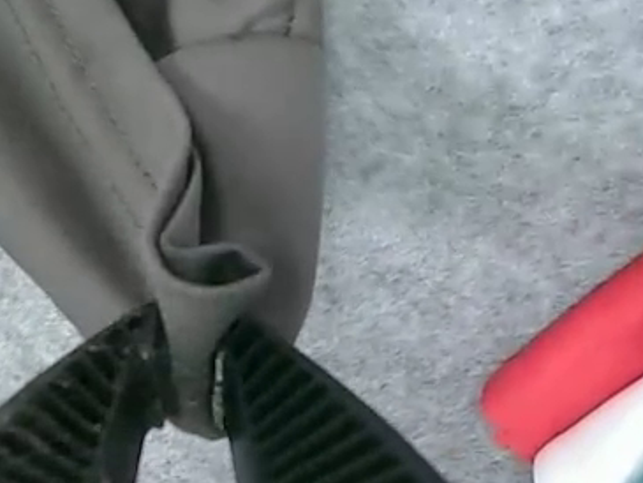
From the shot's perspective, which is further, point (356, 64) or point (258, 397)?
point (356, 64)

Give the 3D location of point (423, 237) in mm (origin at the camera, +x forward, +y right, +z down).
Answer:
(196, 24, -1)

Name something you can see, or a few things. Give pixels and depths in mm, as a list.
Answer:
- red shirt (642, 323): 192 mm

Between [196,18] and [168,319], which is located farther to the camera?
[196,18]

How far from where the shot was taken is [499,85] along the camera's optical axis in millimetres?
177

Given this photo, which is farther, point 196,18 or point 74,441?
point 196,18

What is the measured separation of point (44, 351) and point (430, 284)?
4.14 inches

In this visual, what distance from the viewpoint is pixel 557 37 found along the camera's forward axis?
0.564 feet

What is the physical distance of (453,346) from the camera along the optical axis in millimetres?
213

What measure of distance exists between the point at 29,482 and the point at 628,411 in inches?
5.49

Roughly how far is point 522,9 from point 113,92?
8.6 centimetres

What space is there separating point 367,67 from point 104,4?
0.057 m

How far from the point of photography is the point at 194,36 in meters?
0.163

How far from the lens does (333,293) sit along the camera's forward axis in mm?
204

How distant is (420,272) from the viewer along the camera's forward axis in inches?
7.92

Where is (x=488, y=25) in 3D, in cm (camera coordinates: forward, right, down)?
(17.0, 3.4, -4.5)

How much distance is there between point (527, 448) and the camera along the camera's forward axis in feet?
0.670

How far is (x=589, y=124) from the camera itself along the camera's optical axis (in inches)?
7.16
